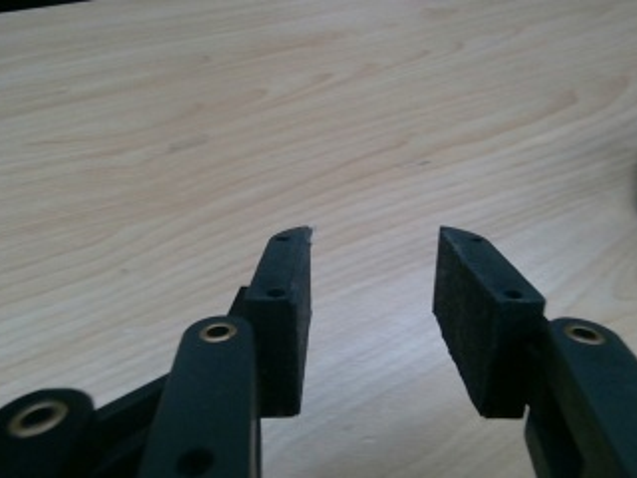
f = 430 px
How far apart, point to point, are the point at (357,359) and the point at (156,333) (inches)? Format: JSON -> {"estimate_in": 2.9}
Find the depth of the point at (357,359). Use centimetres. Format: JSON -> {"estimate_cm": 15.1}
